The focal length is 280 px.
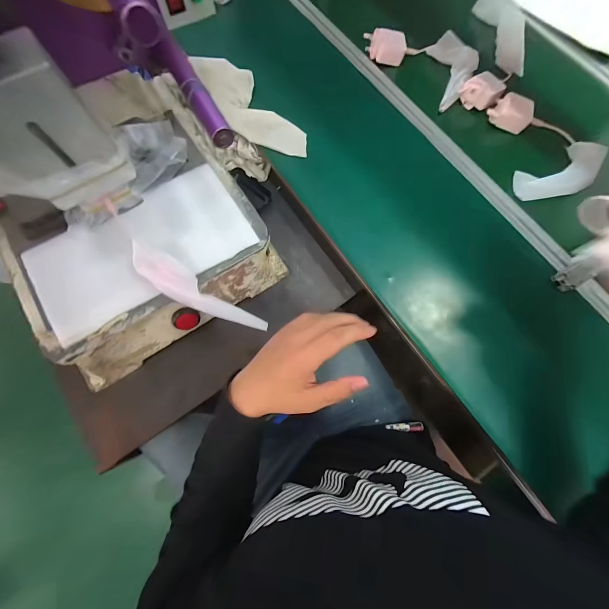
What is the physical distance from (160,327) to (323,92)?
66.0cm

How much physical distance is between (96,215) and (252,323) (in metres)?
0.331

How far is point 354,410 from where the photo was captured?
1.789 ft

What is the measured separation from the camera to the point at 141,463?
1520 millimetres

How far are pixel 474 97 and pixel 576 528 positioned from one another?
74.5cm

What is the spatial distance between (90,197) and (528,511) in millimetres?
759

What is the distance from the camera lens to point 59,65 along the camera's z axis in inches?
13.69

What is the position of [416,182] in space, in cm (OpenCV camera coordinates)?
(30.5, -33.5, 77.2)

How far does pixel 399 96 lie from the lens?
0.611m

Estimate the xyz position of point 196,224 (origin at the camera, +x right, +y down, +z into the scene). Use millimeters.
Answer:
(-185, -137, 482)

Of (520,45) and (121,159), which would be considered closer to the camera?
(121,159)

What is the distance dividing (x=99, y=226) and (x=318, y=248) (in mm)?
395

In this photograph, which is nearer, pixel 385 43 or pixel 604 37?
pixel 385 43

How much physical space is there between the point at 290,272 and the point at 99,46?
1.367 ft

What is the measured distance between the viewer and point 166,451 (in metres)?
1.578

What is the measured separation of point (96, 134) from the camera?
0.393 metres

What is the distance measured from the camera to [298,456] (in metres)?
0.525

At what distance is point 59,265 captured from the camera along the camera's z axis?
44.2cm

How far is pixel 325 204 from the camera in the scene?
760 mm

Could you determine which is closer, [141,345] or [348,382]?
[348,382]

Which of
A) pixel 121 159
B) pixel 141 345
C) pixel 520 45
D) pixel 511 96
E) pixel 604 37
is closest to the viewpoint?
pixel 121 159

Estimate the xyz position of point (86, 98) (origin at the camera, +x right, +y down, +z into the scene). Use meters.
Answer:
(-0.349, -0.329, 0.451)

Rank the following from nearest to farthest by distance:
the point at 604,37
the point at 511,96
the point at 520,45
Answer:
the point at 511,96 < the point at 520,45 < the point at 604,37
